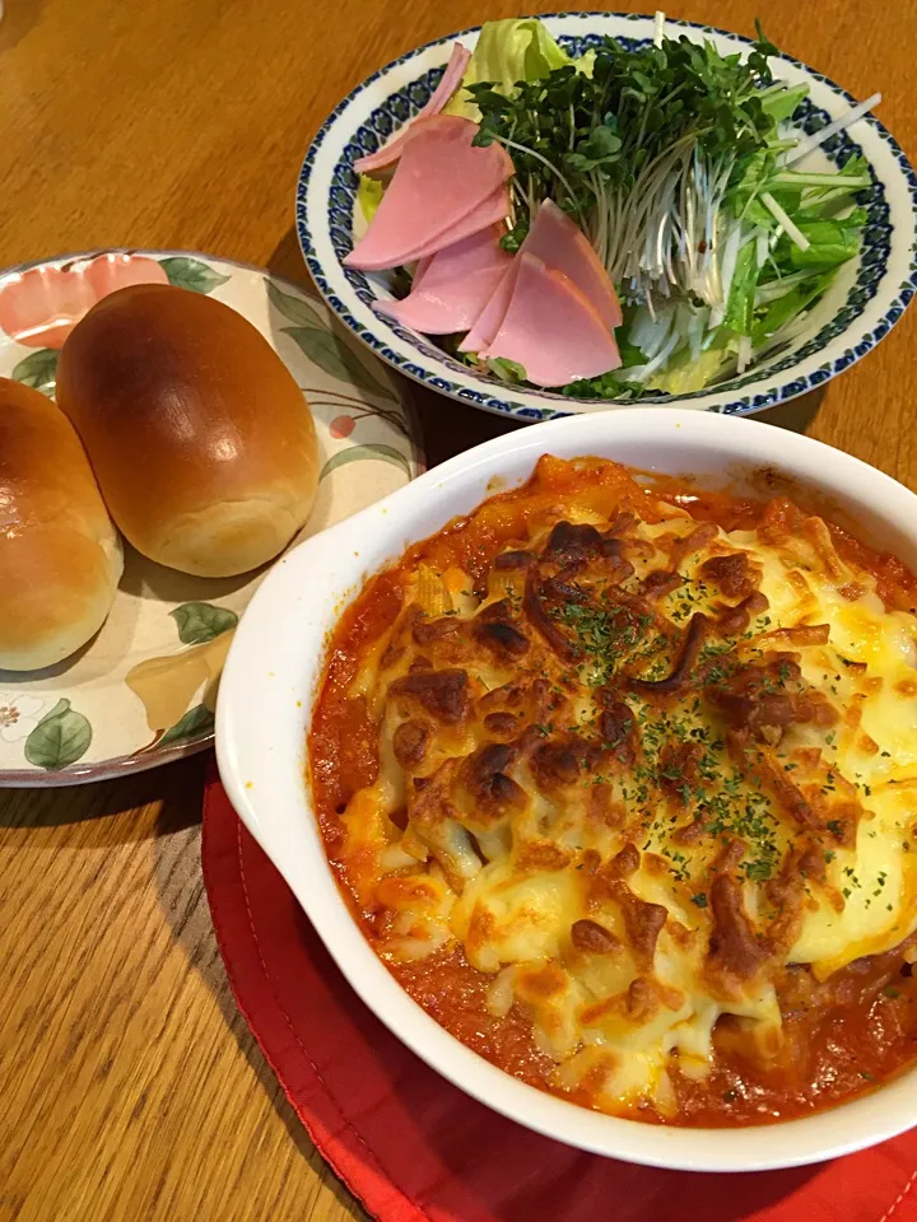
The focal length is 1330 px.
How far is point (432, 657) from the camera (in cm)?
32.0
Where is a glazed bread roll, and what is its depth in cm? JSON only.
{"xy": [190, 429], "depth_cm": 38.5}
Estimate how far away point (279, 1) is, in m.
0.560
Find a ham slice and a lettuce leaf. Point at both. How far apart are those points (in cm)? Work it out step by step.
Ham slice: pixel (436, 195), depth ≈ 43.9 cm
Lettuce leaf: pixel (507, 60), depth ≈ 46.8 cm
Difference across the image ≈ 6.2 cm
Depth difference = 46.8 − 43.9 = 2.9 cm
Straight-line distance = √(difference across the image² + depth difference²) = √(6.2² + 2.9²) = 6.8 cm
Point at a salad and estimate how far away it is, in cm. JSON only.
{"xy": [609, 213], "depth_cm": 44.1}
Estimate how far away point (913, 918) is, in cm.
29.5
